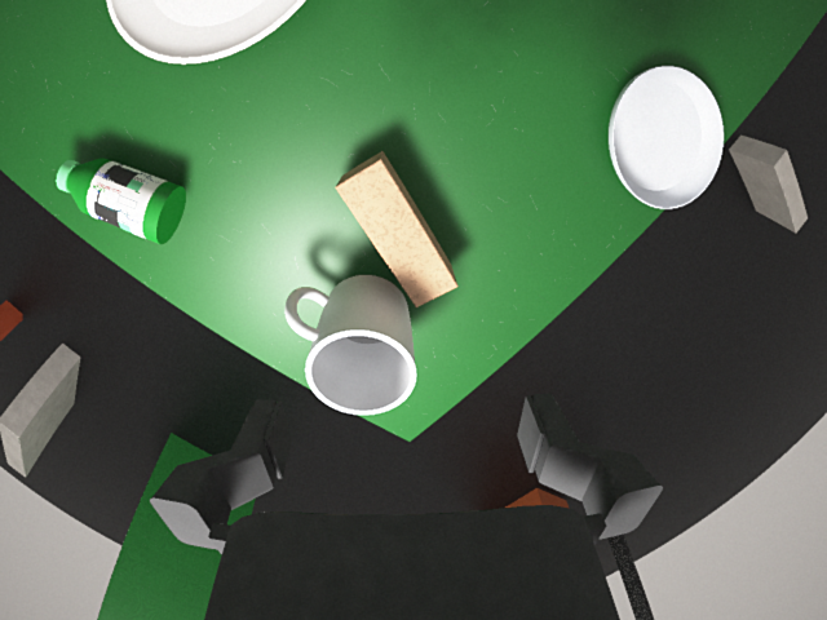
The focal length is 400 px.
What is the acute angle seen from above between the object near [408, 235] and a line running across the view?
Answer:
60 deg
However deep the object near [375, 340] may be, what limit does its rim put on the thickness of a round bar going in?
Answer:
79 millimeters
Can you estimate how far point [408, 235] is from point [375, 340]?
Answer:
138 millimeters
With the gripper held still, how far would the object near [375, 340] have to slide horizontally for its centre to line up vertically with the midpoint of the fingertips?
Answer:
94 millimeters
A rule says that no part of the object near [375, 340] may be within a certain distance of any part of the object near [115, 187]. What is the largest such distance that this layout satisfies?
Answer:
127 millimeters
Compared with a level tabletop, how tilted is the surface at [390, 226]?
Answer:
0 deg
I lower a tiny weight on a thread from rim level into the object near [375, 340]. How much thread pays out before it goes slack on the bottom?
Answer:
93 millimeters
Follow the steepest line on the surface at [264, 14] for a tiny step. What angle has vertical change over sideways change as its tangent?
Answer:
28 deg
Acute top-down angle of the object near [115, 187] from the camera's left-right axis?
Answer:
26 deg
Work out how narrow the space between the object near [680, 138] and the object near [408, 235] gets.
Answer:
173 millimeters
